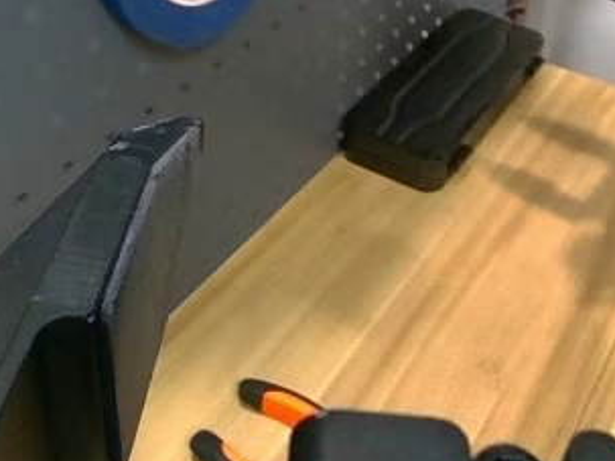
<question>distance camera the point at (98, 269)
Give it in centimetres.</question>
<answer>9 cm.</answer>
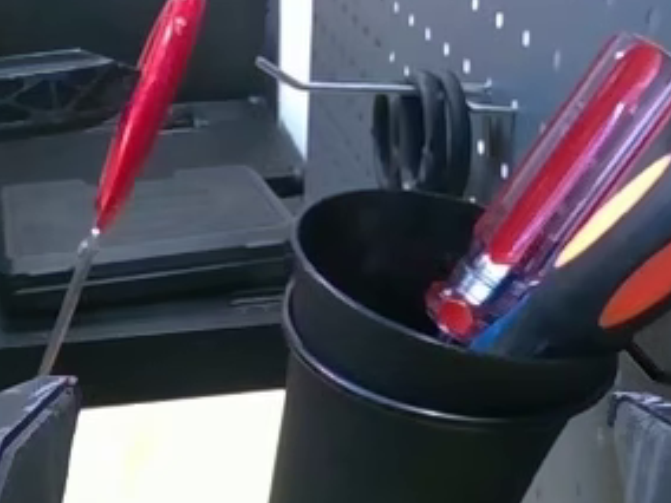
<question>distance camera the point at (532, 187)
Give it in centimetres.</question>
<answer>24 cm.</answer>
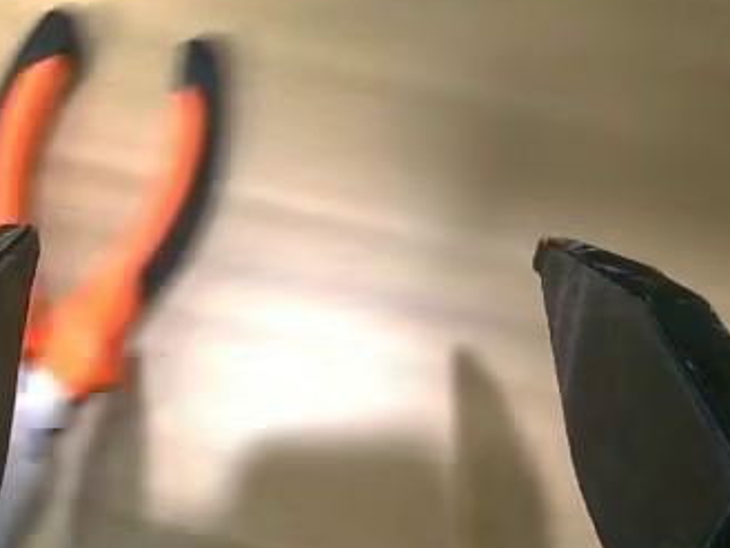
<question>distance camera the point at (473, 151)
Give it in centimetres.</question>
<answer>22 cm.</answer>
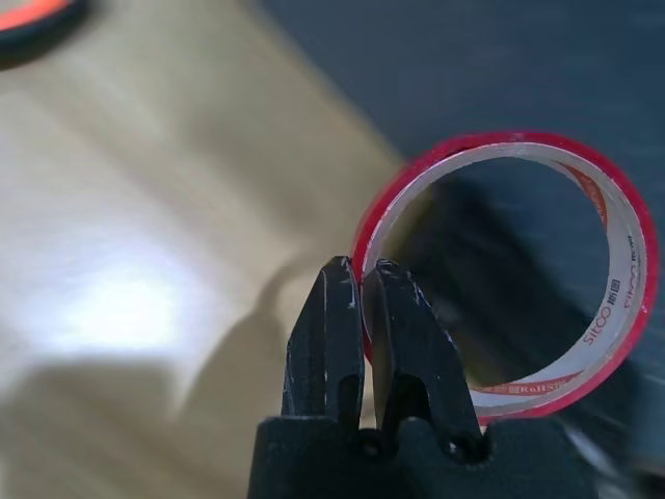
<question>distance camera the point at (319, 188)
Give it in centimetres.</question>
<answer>23 cm.</answer>
